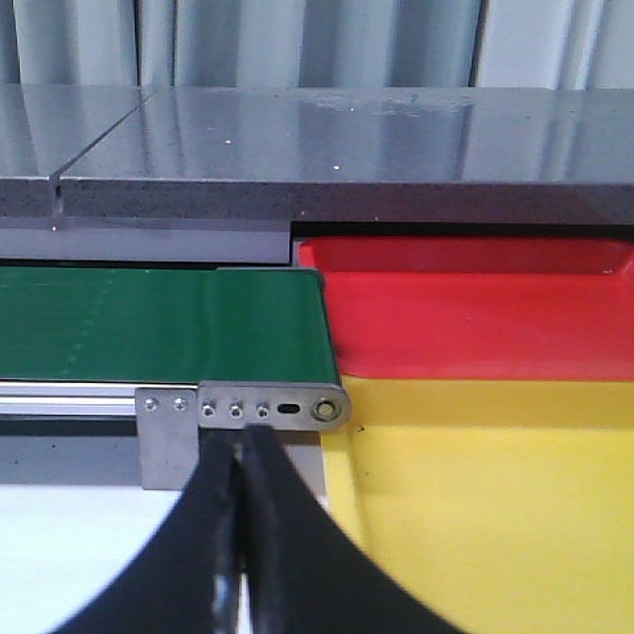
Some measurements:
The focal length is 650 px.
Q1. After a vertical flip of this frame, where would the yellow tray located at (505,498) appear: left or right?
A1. right

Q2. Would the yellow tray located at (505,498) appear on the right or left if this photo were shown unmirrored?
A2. right

